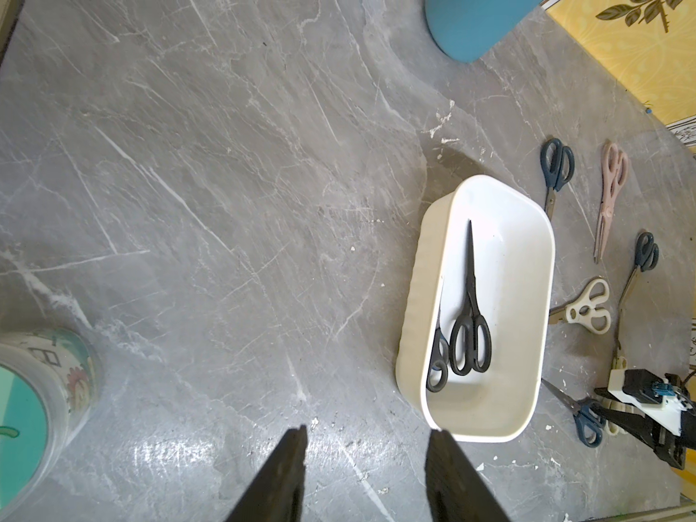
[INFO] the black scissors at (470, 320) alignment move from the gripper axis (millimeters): right 127, down 128
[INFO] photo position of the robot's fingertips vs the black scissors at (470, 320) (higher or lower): lower
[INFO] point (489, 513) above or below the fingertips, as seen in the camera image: below
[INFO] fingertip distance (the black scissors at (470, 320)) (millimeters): 302
